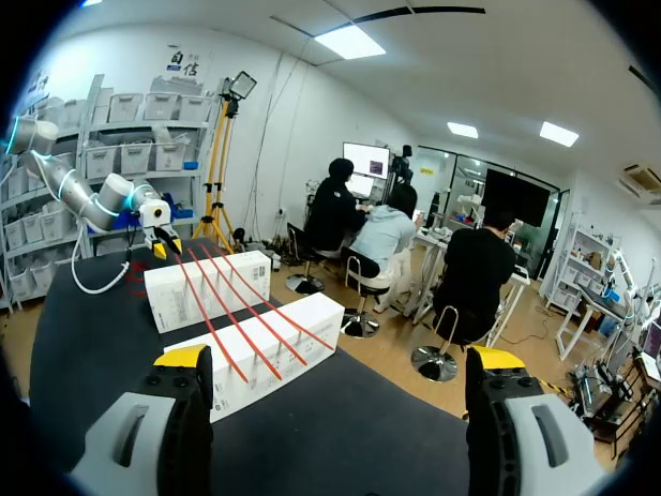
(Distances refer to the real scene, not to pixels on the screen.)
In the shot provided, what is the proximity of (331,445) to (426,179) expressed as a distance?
20.234 ft

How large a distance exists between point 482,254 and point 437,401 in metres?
0.938

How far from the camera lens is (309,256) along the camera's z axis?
1.923 metres

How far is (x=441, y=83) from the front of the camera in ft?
6.956

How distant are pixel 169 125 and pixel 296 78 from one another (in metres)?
1.939

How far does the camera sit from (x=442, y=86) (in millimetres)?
2186

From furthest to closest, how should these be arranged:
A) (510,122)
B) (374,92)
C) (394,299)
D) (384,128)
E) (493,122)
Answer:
(384,128)
(374,92)
(493,122)
(510,122)
(394,299)

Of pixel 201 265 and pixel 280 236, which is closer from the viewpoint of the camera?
pixel 201 265

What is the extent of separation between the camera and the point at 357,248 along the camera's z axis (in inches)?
56.64

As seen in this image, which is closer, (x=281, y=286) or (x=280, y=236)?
(x=281, y=286)

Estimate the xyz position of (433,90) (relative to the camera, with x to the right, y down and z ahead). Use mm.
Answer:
(1460, -2307, 2445)

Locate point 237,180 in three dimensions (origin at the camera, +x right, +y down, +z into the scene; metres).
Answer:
(-1.108, -0.799, 2.438)

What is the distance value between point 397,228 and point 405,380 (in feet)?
3.262

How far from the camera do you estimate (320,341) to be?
311 millimetres

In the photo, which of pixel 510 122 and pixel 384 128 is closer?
pixel 510 122

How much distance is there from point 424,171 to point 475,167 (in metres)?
1.401

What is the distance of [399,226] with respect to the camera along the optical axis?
1.377 m

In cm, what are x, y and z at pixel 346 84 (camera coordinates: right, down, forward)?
(23.4, -272.3, 302.9)

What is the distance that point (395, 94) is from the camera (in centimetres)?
306.0

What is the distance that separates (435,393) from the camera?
1.112 metres

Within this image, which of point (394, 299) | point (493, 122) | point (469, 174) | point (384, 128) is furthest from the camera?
point (469, 174)

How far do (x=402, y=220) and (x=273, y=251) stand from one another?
1736 millimetres

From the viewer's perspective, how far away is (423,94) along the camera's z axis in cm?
272.4
